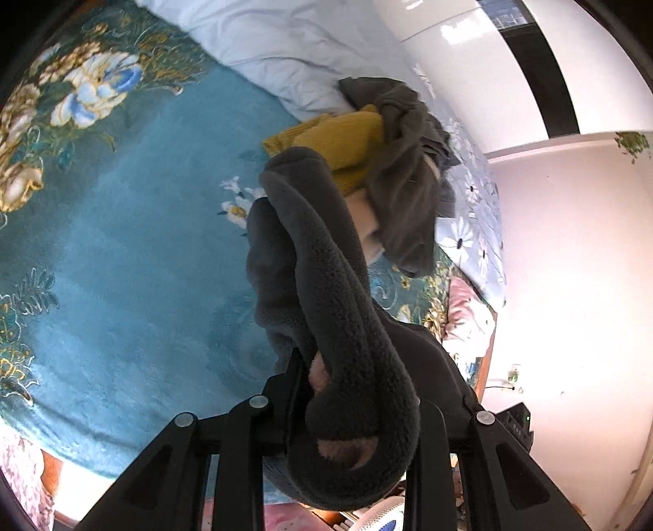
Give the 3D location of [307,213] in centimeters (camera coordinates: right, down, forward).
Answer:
(-0.8, -2.6, 9.8)

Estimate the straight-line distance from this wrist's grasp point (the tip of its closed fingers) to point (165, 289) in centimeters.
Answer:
27.8

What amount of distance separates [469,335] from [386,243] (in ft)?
1.81

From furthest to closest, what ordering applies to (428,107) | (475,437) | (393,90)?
(428,107)
(393,90)
(475,437)

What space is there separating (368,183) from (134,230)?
1.143 ft

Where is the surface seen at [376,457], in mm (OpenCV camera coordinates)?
(14, 52, 58)

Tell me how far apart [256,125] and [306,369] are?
17.45 inches

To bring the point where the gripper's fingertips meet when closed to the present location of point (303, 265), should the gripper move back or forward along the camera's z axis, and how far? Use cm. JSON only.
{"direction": "back", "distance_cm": 4.1}

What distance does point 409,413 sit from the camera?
64mm

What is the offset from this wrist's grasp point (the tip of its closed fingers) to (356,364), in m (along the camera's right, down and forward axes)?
(0.009, -0.008, -0.057)

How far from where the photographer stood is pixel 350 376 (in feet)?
0.24

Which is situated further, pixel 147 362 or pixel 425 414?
pixel 147 362

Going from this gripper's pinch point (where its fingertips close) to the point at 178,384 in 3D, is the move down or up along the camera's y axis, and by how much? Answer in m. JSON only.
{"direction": "down", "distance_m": 0.117}

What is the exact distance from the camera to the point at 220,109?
34.4cm

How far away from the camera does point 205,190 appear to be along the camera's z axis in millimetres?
339

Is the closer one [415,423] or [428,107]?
[415,423]

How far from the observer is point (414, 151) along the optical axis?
35.9cm

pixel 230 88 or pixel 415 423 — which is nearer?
pixel 415 423

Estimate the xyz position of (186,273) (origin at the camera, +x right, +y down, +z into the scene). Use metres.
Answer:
(-0.199, -0.006, 0.317)

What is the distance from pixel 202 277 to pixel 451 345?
0.73 meters

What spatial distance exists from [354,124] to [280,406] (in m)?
0.40

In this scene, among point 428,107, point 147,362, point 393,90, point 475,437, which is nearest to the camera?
point 475,437

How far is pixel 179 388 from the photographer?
0.29m

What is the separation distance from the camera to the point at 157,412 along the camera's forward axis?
26.2 cm

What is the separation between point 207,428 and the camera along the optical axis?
6.6cm

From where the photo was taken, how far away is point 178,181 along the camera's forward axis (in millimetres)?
316

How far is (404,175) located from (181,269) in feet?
1.20
